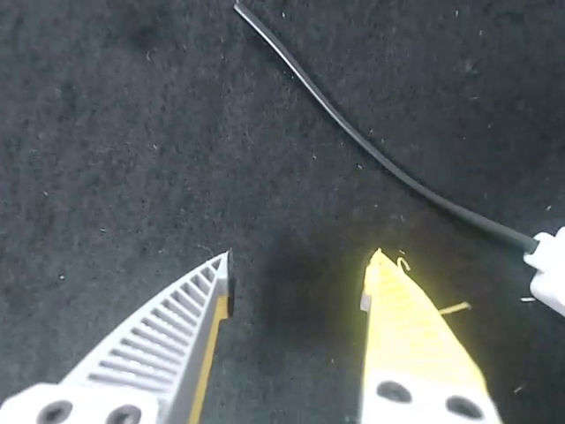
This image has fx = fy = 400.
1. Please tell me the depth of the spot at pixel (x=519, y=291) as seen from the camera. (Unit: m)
Looks like 0.135 m.
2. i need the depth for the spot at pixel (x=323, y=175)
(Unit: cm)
Depth: 13.9 cm.
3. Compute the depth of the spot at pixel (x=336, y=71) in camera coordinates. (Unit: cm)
Roughly 14.0 cm.
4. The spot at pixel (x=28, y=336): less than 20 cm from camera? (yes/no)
Yes.
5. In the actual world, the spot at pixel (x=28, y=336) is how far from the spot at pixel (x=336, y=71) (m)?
That's roughly 0.142 m.
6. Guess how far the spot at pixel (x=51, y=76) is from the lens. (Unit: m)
The spot at pixel (x=51, y=76) sits about 0.145 m away.
